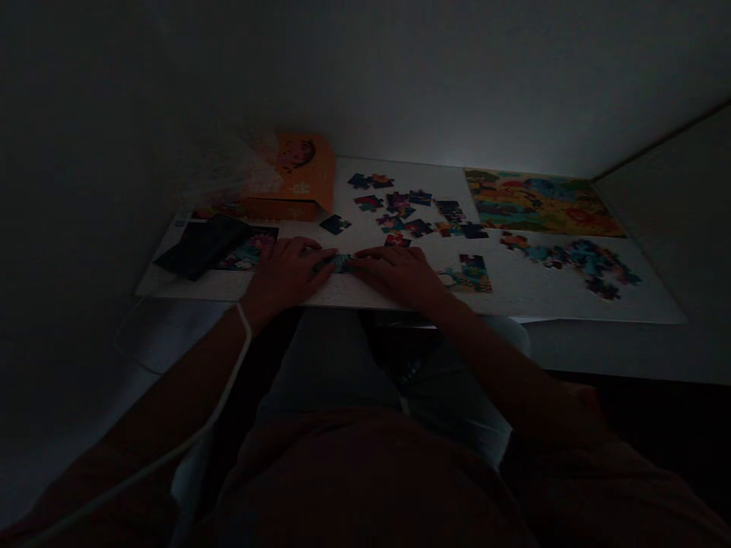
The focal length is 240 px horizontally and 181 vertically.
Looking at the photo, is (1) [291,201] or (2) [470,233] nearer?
(1) [291,201]

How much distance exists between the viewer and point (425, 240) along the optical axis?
1.461ft

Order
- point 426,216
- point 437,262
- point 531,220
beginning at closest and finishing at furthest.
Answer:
point 437,262 < point 426,216 < point 531,220

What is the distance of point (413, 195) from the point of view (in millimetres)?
496

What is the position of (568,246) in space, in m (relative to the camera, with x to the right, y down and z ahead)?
(0.379, -0.069, 0.506)

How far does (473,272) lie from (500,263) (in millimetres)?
63

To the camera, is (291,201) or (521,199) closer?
(291,201)

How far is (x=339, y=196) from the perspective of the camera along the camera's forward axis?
1.494 ft

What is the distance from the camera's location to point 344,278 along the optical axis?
1.220 ft

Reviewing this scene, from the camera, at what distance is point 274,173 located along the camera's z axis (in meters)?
0.353

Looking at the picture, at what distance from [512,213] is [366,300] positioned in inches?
16.01

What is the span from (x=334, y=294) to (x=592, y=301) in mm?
441

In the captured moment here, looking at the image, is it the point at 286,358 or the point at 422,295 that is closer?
the point at 422,295

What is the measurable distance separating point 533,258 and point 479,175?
27.7 centimetres

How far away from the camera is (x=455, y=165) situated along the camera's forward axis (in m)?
0.573

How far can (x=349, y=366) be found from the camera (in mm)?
469

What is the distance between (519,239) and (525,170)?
0.894 ft

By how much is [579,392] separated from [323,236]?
0.878 metres

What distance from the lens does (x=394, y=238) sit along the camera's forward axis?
434 millimetres

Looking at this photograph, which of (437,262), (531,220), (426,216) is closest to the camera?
(437,262)

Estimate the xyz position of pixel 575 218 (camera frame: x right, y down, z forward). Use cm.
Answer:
(43.0, -15.2, 55.5)

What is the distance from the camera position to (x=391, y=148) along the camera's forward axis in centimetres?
55.0

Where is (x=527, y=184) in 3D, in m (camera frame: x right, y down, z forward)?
(0.359, -0.268, 0.584)
